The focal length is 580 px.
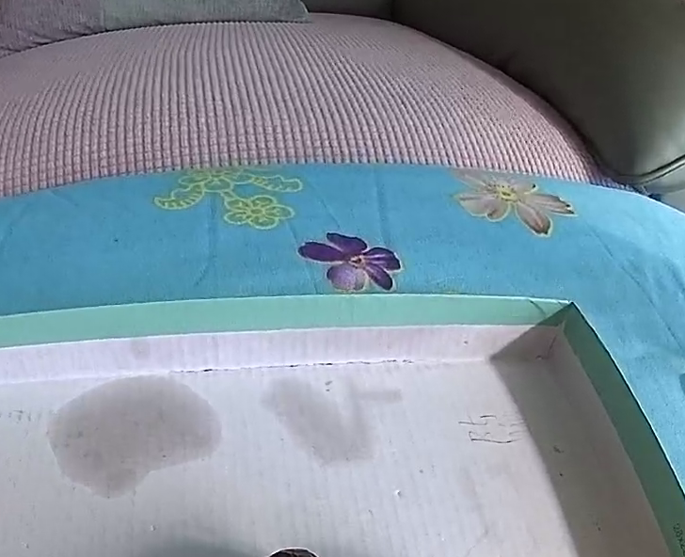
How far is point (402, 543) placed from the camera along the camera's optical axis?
162mm

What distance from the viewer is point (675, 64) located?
44.4 centimetres

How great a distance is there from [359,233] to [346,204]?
2.9 cm

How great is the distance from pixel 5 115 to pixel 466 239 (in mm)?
370

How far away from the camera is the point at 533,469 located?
19.1 centimetres

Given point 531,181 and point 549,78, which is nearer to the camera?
point 531,181

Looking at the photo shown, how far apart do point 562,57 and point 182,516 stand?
21.99 inches

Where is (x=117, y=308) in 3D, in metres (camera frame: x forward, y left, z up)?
(0.191, 0.078, -0.008)

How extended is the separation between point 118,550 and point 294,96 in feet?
1.231

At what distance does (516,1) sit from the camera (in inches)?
24.61

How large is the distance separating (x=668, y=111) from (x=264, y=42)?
1.272 ft

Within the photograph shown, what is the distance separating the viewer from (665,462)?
0.548 feet

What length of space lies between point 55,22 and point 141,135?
351 mm

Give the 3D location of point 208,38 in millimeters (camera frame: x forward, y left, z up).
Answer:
(573, 130, 265)

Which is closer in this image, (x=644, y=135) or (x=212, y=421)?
(x=212, y=421)

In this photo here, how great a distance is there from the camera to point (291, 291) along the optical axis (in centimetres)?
25.2

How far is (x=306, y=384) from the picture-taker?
209 millimetres

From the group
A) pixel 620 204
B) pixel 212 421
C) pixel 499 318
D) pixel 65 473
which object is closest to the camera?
pixel 65 473

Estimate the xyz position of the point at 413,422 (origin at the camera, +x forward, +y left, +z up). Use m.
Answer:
(0.201, -0.026, -0.051)

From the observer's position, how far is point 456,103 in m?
0.477

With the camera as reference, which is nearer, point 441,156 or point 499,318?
point 499,318

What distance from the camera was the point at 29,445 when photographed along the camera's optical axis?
0.170 meters

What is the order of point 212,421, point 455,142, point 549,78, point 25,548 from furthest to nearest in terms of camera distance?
1. point 549,78
2. point 455,142
3. point 212,421
4. point 25,548
